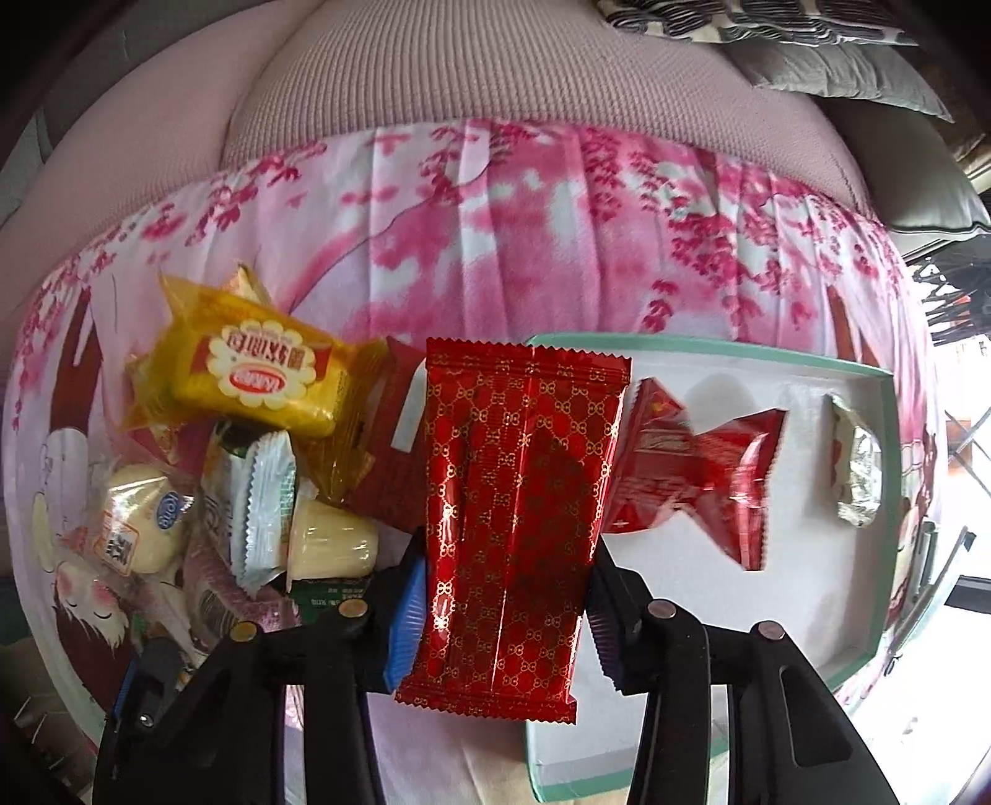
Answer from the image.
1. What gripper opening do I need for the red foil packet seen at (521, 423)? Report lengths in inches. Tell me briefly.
1.8 inches, roughly.
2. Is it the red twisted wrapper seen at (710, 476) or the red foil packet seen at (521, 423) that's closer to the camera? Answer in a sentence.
It looks like the red foil packet is nearer.
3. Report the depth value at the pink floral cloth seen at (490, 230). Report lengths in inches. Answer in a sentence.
That's 7.0 inches.
